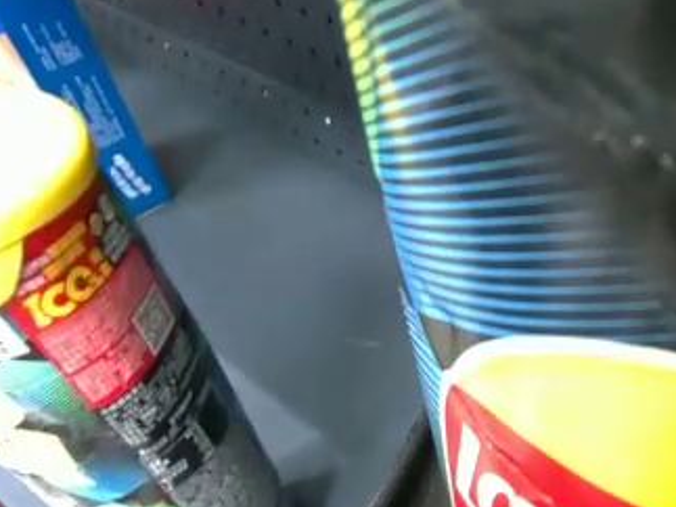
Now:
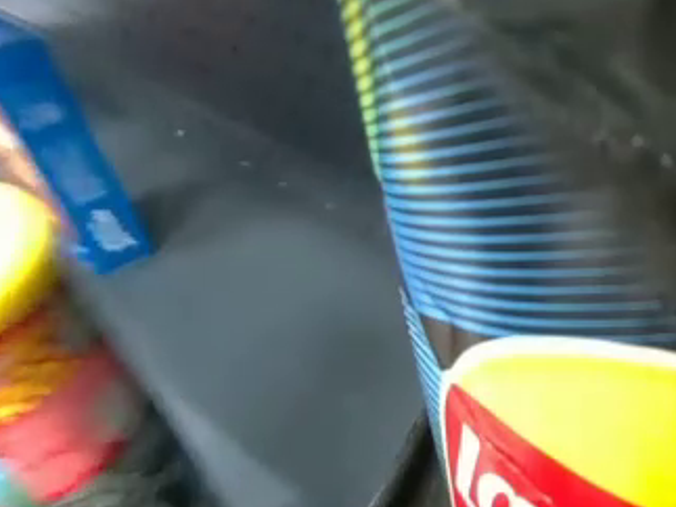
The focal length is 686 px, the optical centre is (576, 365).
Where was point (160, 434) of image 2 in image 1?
[192, 352]
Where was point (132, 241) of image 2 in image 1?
[150, 189]
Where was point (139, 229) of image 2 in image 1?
[156, 177]
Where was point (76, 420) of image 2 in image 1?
[117, 325]
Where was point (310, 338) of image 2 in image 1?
[329, 285]
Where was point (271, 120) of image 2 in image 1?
[287, 67]
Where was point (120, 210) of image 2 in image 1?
[136, 157]
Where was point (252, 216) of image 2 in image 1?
[268, 166]
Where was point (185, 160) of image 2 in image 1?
[200, 110]
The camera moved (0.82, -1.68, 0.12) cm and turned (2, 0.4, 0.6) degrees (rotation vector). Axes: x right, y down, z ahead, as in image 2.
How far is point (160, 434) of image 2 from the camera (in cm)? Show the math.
Match in image 1: (192, 352)
Lens distortion: small
Without the rotation = (192, 352) rotated by (-2, -0.4, -0.6) degrees = (186, 380)
Disparity in y = 380 − 434 = -54 px
Pixels from centre = 380 − 365 = 15 px
Depth = (focal length × move down − pixels from centre × move ahead) ÷ disparity = (686 × (-1.68) − 15 × 0.12) ÷ (-54) = (-1152.48 − 1.8) ÷ (-54) = -1154.28 ÷ (-54) = 21.4 cm
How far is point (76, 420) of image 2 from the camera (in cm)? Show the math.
Match in image 1: (117, 325)
Lens distortion: small
Without the rotation = (117, 325) rotated by (-2, -0.4, -0.6) degrees = (110, 354)
Disparity in y = 354 − 420 = -66 px
Pixels from centre = 354 − 365 = -11 px
Depth = (focal length × move down − pixels from centre × move ahead) ÷ disparity = (686 × (-1.68) − (-11) × 0.12) ÷ (-66) = (-1152.48 − (-1.32)) ÷ (-66) = -1151.16 ÷ (-66) = 17.4 cm
